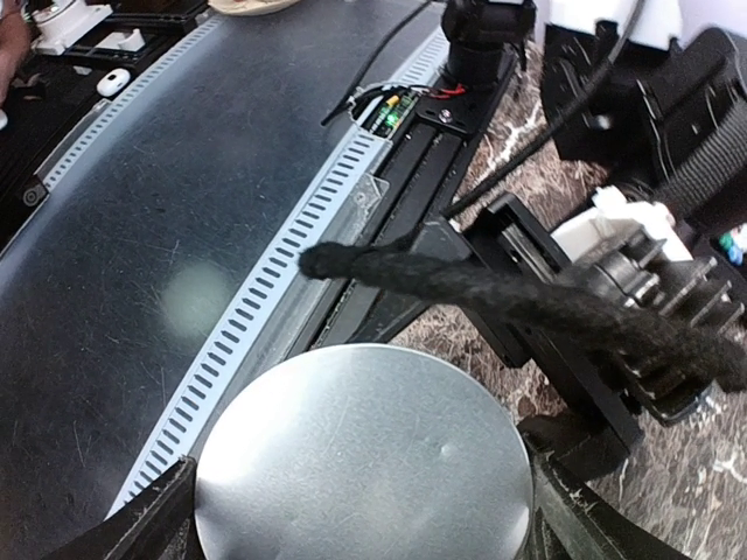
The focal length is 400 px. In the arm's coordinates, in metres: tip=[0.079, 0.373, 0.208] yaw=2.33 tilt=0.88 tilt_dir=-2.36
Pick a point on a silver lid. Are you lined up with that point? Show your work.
Silver lid: pixel (364, 452)
Where the gripper would land, going straight down: (364, 483)
Offset right in the picture ≈ 0.000 m
Offset up in the picture ≈ 0.008 m
Picture right, in the arm's axes = (cos(yaw), sin(yaw)) = (cos(2.33), sin(2.33)) = (-0.688, 0.725)
Picture up, in the arm's axes = (-sin(yaw), cos(yaw)) = (-0.725, -0.688)
Move = offset right × picture right + offset up × picture up = 0.000 × (-0.688, 0.725) + 0.008 × (-0.725, -0.688) = (-0.006, -0.006) m
Goal = tip + move = (0.079, 0.373) + (-0.006, -0.006) = (0.073, 0.367) m
Length of the move = √((-0.006)² + (-0.006)²) = 0.008 m
Lined up (within 0.02 m)? 0.008 < 0.02, so yes
